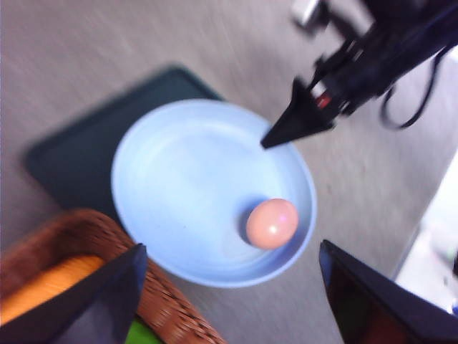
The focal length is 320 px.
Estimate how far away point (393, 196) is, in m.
0.495
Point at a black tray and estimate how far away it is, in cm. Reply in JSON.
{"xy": [70, 163], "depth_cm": 40.1}
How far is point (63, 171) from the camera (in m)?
0.392
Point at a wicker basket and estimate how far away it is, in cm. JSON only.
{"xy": [83, 231], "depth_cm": 31.9}
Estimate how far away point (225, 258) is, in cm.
32.7
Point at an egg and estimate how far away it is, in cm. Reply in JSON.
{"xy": [273, 221], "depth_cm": 30.9}
